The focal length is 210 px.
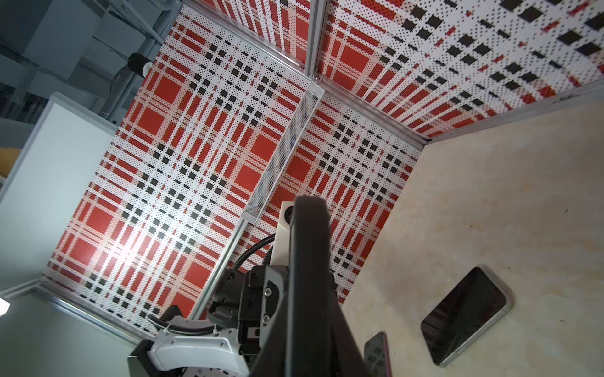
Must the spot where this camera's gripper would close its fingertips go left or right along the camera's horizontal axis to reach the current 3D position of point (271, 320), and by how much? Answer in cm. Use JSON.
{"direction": "left", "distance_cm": 3.0}

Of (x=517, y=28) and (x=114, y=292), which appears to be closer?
(x=517, y=28)

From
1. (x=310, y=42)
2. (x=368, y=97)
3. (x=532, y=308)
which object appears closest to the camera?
(x=532, y=308)

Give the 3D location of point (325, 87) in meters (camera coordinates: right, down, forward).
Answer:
(0.067, -0.307, 0.721)

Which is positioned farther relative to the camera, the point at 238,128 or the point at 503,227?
the point at 238,128

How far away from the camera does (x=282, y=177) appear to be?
748 mm

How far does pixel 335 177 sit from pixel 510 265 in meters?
0.51

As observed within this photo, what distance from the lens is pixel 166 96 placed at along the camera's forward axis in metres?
0.72

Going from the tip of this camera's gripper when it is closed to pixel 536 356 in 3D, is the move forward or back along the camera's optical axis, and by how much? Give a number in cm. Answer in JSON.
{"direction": "forward", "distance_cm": 13.7}

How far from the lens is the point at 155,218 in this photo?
729 mm

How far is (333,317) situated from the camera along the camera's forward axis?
2.95 inches

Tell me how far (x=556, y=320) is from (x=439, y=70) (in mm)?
450

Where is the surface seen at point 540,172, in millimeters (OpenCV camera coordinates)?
(357, -16, 321)

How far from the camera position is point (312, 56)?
0.61m

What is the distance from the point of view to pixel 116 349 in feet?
2.38

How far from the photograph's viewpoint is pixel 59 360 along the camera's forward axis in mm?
717

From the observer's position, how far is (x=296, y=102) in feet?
2.45

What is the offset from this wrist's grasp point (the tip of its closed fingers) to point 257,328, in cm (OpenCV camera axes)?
(-4.8, 8.4, 11.6)

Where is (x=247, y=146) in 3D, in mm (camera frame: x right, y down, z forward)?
(-204, -123, 740)

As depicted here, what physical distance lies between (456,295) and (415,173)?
0.40 m

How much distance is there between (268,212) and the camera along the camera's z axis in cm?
74.9

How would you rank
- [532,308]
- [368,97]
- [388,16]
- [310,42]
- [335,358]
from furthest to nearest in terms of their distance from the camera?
[368,97]
[310,42]
[388,16]
[532,308]
[335,358]

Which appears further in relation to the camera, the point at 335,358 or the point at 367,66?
the point at 367,66

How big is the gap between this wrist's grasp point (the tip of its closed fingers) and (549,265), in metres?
0.34

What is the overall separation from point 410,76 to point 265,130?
0.46 m

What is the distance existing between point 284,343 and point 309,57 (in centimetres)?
67.2

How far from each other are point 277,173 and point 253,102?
253mm
